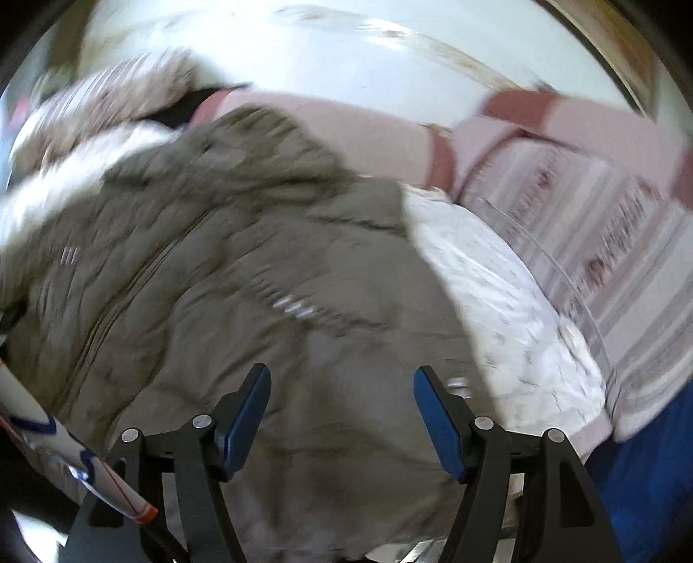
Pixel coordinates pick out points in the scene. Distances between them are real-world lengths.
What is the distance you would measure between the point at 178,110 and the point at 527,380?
1050mm

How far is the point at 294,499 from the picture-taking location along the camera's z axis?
9.7 centimetres

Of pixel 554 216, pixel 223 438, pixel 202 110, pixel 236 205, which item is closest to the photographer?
pixel 223 438

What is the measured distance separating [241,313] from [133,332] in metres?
0.075

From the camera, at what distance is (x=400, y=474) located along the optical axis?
0.371 feet

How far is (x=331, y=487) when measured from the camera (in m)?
0.105

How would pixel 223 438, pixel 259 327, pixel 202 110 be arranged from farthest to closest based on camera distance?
pixel 202 110 > pixel 259 327 > pixel 223 438

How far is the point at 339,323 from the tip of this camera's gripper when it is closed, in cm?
6.1

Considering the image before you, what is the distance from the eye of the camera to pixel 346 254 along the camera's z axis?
10.11 inches

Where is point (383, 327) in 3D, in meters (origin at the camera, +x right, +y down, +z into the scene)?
(0.029, 0.021, 0.191)

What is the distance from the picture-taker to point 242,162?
279 millimetres

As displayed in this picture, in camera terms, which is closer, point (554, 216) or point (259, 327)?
point (259, 327)

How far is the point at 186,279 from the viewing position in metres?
0.174

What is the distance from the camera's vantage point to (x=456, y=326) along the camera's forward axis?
8.04 inches

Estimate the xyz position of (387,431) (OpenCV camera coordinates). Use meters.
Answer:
(0.025, 0.072, 0.131)

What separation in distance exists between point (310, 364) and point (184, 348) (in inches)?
3.06

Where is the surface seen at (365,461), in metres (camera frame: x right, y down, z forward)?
(0.012, 0.083, 0.118)

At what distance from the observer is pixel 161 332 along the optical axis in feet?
0.442

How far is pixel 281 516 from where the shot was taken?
0.088 m

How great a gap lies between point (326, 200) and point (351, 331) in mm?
223

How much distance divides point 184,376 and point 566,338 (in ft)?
1.519

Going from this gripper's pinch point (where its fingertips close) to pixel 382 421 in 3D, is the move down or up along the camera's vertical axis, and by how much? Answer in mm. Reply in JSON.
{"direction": "down", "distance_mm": 31}

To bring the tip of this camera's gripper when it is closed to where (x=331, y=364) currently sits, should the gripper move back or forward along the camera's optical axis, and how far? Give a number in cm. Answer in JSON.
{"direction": "forward", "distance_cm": 3.1}

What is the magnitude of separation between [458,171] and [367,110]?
13.18 inches

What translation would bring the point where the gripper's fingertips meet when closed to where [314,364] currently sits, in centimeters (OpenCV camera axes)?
(-1.8, 0.4, 3.0)

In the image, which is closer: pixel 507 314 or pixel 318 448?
pixel 318 448

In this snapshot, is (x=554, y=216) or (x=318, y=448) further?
(x=554, y=216)
